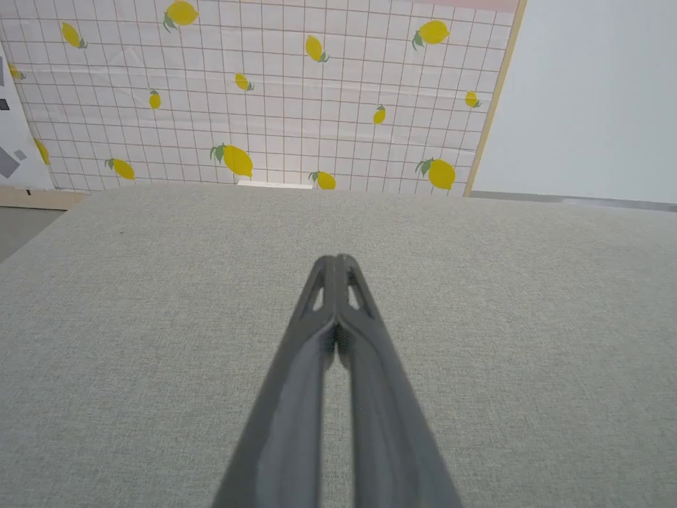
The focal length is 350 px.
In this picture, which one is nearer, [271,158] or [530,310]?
[530,310]

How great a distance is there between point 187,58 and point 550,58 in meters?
1.00

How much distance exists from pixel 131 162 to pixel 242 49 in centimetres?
46.8

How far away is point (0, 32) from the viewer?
75.6 centimetres

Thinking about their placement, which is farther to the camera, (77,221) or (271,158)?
(271,158)

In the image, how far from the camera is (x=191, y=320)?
0.921ft

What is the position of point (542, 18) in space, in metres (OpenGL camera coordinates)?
(0.553, 0.637, -0.918)

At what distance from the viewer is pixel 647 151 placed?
45.49 inches

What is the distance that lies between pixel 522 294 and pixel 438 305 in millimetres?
87

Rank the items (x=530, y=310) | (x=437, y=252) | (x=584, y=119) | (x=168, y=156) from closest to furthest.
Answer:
(x=530, y=310) < (x=437, y=252) < (x=168, y=156) < (x=584, y=119)

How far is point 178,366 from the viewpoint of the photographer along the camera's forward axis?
0.25m

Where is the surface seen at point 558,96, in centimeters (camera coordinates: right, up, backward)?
(66.2, 47.6, -104.3)

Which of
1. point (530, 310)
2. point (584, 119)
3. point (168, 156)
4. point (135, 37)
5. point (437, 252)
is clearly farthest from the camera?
point (584, 119)

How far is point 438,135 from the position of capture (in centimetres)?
94.8

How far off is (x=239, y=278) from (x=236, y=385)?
113 millimetres

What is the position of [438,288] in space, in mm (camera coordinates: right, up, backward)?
(94, -32, -331)

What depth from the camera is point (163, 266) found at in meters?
0.33

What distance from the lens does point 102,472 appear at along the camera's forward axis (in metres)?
0.19

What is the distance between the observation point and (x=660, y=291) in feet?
1.16

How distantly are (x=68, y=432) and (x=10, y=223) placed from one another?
119.3 cm

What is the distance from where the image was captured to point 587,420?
0.792 ft

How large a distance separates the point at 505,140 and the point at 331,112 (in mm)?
595

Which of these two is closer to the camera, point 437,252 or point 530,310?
point 530,310
